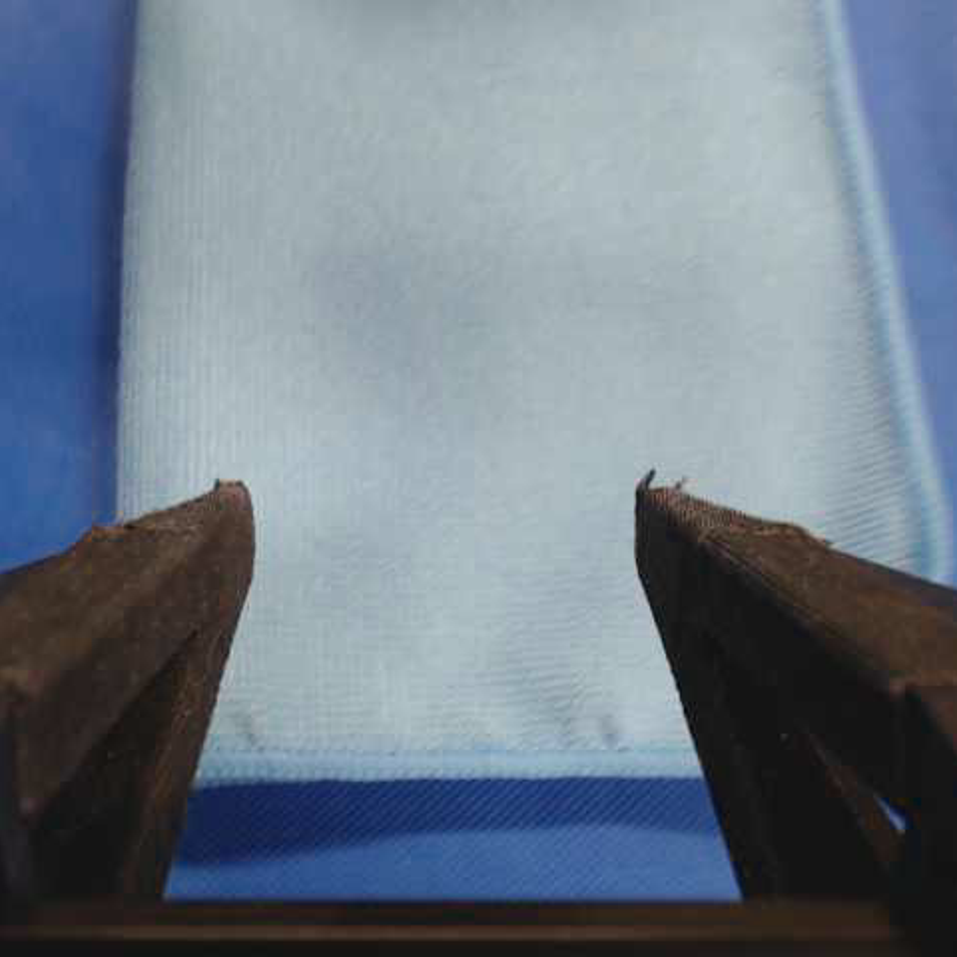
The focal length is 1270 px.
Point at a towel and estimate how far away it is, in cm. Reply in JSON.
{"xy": [511, 361], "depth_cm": 24.2}
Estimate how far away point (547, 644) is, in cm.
22.4
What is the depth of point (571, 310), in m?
0.244
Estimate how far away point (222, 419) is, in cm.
24.3
